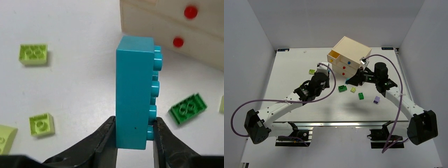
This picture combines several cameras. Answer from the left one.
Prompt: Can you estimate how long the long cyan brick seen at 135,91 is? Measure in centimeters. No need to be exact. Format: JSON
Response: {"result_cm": 7}

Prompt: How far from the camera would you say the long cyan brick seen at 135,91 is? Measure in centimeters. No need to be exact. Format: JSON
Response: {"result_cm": 12}

